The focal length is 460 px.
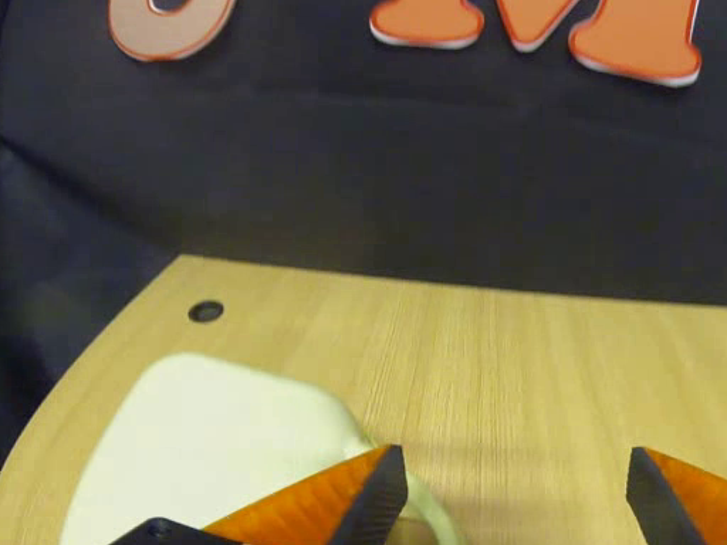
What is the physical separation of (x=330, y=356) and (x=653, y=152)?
45.8 centimetres

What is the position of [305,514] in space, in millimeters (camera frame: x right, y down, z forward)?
(-23, 78, 115)

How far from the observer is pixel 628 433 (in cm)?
36.7

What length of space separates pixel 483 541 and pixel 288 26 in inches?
21.82

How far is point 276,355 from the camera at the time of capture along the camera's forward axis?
1.785 ft

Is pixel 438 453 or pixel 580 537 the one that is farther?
pixel 438 453

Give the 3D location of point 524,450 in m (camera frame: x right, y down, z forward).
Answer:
(0.139, 0.193, 0.378)

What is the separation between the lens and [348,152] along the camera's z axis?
48.0 cm

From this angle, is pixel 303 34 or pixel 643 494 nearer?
pixel 643 494

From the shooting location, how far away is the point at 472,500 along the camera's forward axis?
1.115 feet

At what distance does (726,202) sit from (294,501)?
0.562m

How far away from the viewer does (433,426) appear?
1.394ft

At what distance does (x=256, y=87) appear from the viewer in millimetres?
466

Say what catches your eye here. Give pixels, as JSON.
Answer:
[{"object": "white mug", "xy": [210, 447]}, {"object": "wooden table", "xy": [551, 383]}]

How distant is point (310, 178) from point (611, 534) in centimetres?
50.5

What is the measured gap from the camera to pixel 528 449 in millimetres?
378

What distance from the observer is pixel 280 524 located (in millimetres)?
110

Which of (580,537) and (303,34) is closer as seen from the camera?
(580,537)
